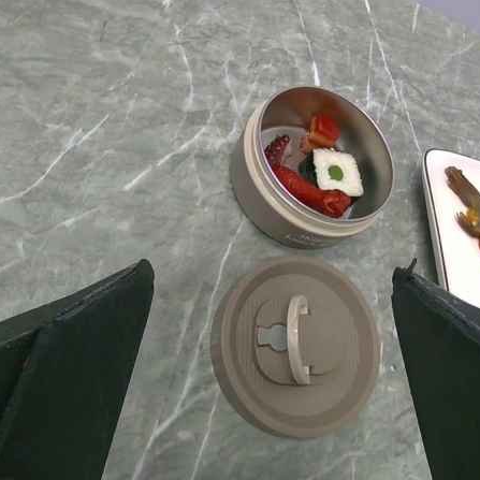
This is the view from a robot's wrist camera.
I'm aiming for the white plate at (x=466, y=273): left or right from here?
right
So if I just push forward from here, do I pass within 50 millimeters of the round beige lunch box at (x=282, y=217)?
no
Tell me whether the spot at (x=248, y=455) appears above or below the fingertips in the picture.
below
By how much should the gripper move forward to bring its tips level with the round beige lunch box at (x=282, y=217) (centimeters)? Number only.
9.6
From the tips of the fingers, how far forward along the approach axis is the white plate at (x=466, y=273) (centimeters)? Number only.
12.6
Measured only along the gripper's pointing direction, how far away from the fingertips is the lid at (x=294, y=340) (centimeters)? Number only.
2.3
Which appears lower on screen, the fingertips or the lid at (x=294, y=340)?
the lid at (x=294, y=340)
